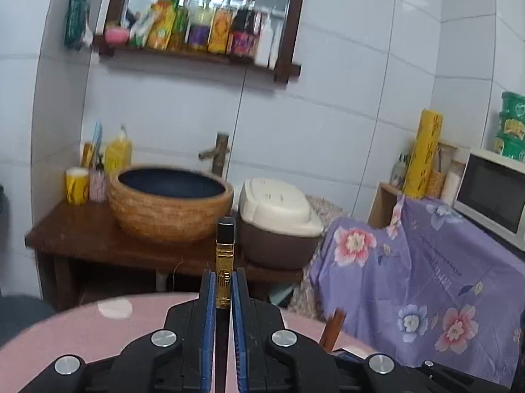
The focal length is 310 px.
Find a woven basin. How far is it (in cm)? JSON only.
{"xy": [156, 203], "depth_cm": 78.0}
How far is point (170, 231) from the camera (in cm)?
81.7
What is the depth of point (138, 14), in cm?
100.2
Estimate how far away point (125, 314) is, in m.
0.557
